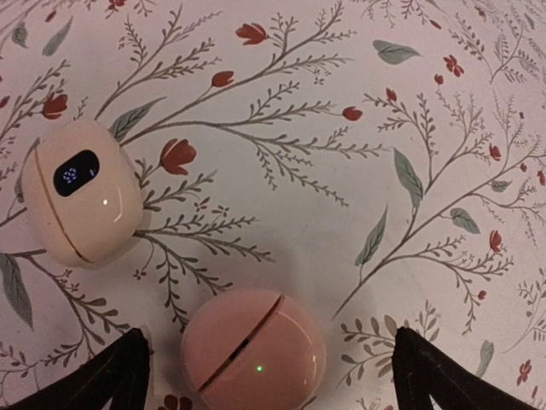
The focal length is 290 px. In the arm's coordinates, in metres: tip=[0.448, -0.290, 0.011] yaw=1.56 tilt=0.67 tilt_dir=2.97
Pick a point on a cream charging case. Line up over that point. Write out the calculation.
Cream charging case: pixel (77, 192)
Going straight down, the gripper lands at: (271, 348)
Error right in the image ~ -0.068 m
Error up in the image ~ 0.051 m
Image right, in the arm's axes = (cos(yaw), sin(yaw)) = (cos(1.56), sin(1.56)) = (0.011, 1.000)
Image up, in the arm's axes = (-sin(yaw), cos(yaw)) = (-1.000, 0.011)
Move = error right * image right + error up * image up = -0.068 * (0.011, 1.000) + 0.051 * (-1.000, 0.011) = (-0.052, -0.067) m
Goal = tip + move = (0.448, -0.290) + (-0.052, -0.067) = (0.396, -0.357) m
Distance to move = sqrt((-0.052)**2 + (-0.067)**2) = 0.085 m
Already lined up (within 0.02 m)? 0.085 >= 0.02, so no
